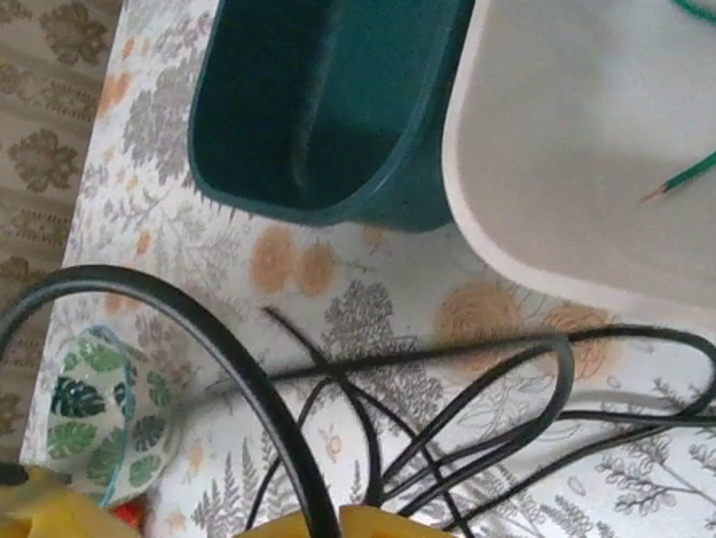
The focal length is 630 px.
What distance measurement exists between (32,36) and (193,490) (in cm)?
52.7

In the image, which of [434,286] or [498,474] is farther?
[434,286]

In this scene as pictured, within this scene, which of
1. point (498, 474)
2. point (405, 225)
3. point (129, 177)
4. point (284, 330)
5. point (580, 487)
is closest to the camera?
point (580, 487)

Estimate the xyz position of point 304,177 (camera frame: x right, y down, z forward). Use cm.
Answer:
(-2.9, -4.9, 34.1)

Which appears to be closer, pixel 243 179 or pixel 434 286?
pixel 434 286

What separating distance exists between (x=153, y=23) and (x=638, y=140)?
0.473m

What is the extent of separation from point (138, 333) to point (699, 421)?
384mm

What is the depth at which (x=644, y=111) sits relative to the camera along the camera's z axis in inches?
8.46

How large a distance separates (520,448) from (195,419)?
0.228m

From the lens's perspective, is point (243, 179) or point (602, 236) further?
point (243, 179)

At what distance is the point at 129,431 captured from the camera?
338mm

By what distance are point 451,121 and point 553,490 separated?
5.04 inches

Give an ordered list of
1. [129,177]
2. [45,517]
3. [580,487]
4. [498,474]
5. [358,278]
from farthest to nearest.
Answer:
[129,177] → [358,278] → [498,474] → [580,487] → [45,517]

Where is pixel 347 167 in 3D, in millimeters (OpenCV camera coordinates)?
(-6, -51, 321)

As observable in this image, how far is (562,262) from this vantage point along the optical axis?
0.170 meters

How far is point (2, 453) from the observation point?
0.670 meters

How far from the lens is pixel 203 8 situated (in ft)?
1.597

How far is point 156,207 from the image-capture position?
0.482m

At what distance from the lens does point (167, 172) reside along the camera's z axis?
1.570ft

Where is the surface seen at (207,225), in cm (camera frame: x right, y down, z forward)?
(-10.1, -2.9, 41.8)

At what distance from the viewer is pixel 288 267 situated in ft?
1.133

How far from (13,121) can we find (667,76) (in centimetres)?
64.0

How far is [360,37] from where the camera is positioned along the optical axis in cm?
33.3
